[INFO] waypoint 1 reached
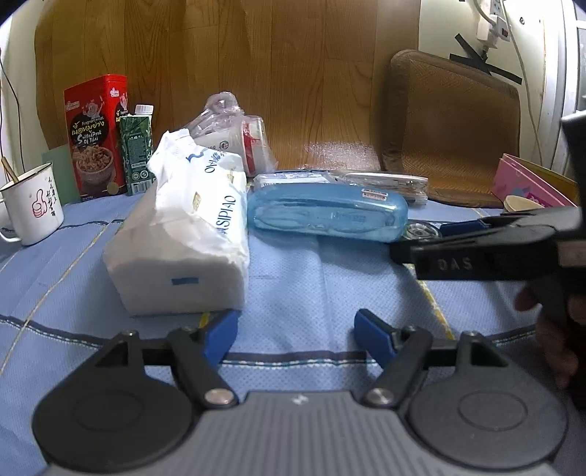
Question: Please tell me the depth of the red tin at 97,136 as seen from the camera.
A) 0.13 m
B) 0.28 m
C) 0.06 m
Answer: B

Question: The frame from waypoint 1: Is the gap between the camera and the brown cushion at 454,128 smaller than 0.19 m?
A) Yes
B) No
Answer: B

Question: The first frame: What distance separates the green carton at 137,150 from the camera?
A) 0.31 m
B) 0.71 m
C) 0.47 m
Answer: A

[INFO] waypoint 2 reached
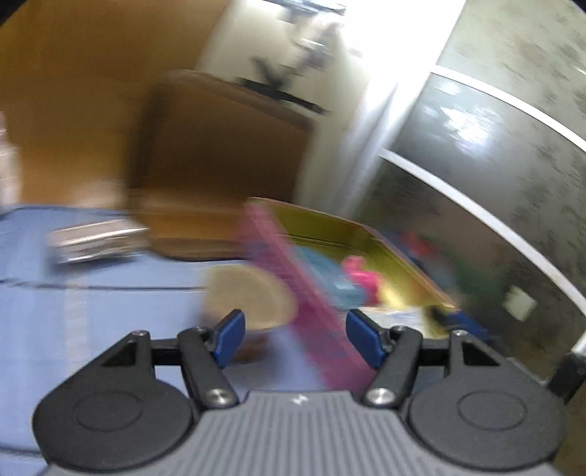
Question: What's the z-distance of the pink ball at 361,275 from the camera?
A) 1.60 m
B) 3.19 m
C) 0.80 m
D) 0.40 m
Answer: D

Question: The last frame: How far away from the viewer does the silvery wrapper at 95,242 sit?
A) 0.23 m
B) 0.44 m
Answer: A

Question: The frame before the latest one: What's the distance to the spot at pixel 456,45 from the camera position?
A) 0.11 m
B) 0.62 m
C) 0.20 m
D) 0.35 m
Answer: D

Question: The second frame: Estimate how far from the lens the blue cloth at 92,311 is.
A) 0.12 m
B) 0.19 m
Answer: B

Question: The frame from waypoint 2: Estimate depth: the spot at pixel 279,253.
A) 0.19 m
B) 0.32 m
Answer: B

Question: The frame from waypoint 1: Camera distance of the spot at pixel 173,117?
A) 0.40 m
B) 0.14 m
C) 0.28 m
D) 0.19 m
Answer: A

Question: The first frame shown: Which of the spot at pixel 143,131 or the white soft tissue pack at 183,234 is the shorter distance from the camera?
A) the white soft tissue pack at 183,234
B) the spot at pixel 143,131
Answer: A

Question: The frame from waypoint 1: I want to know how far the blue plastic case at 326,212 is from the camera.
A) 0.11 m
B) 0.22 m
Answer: B

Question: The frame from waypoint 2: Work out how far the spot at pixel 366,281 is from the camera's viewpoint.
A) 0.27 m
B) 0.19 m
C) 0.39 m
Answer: C

